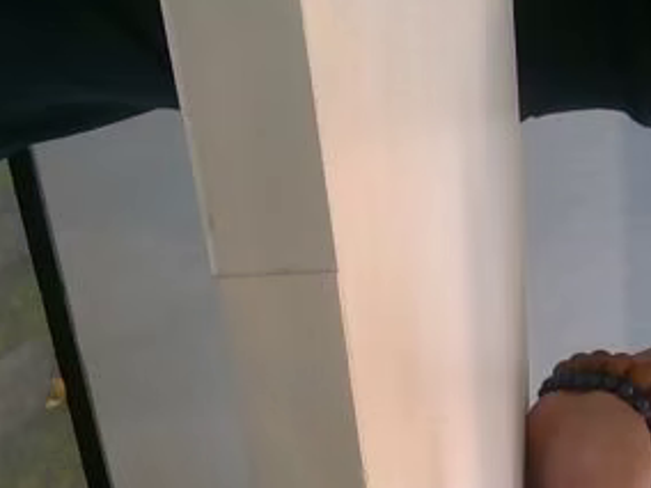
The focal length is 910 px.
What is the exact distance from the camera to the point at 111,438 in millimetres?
1469

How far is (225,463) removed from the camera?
142.2 cm

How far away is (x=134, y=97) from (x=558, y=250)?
2.499 ft

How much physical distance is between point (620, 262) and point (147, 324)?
2.301 ft

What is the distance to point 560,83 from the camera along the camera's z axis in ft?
1.819

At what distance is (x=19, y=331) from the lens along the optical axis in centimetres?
132.2

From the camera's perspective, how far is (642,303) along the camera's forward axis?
1.179 meters

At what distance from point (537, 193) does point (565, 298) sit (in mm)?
147

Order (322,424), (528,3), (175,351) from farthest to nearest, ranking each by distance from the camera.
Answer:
1. (175,351)
2. (528,3)
3. (322,424)

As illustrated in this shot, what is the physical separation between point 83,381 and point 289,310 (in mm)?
1406

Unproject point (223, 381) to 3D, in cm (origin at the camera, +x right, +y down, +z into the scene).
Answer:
(-15.7, 21.3, 138.6)

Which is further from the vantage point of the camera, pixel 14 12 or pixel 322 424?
pixel 14 12

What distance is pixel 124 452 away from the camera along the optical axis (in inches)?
57.79

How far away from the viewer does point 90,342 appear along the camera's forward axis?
143.2 cm

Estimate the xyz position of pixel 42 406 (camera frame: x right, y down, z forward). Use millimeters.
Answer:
(-429, 248, 1361)

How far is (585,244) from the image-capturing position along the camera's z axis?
1183 mm

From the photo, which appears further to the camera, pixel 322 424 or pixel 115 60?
pixel 115 60

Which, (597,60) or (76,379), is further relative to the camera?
(76,379)

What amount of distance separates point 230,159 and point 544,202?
1.124 meters

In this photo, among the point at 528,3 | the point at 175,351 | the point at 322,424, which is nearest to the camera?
the point at 322,424

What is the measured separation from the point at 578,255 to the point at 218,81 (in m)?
1.143

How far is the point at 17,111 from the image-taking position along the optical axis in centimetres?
58.7

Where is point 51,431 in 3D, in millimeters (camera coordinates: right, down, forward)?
(-423, 291, 1381)
